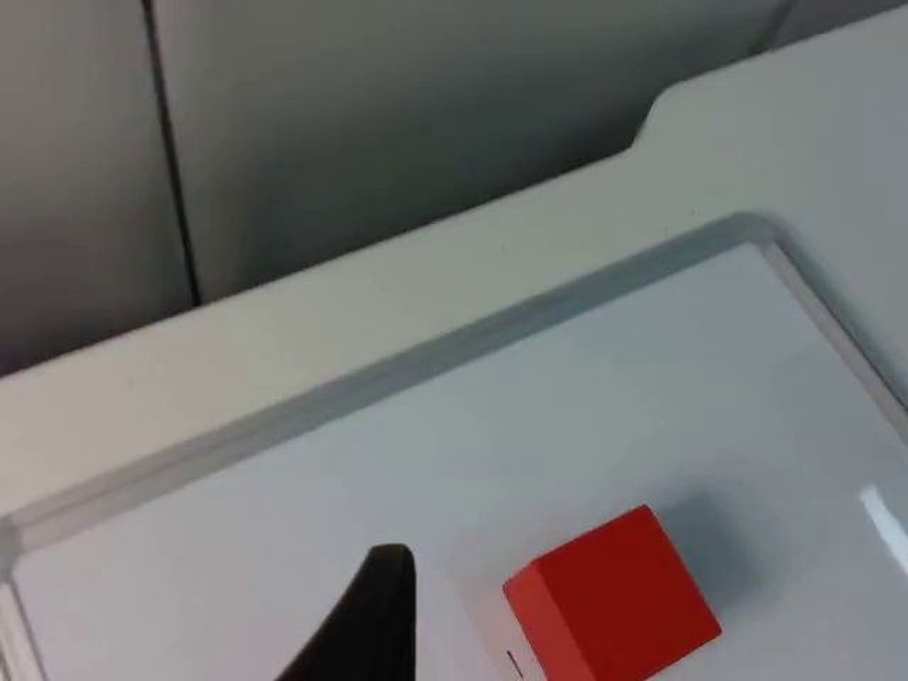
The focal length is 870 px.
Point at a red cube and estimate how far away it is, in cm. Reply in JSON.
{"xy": [615, 598], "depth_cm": 30.1}
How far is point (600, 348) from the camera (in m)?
0.390
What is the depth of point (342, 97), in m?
0.395
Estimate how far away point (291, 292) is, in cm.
37.9
